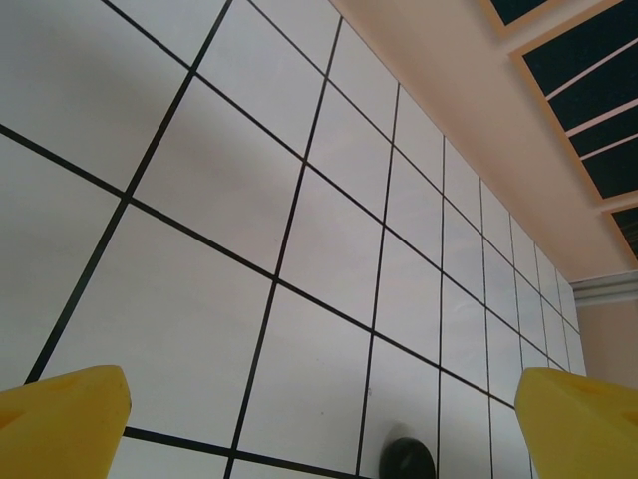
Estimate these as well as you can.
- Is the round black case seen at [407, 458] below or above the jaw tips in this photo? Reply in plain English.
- The round black case seen at [407, 458] appears below the jaw tips in the photo.
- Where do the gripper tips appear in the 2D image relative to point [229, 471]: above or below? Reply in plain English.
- The gripper tips appear above point [229, 471] in the 2D image.
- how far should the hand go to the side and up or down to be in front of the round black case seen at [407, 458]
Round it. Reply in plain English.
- It needs 6 cm right and 18 cm down.
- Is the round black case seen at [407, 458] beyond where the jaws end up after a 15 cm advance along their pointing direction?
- no
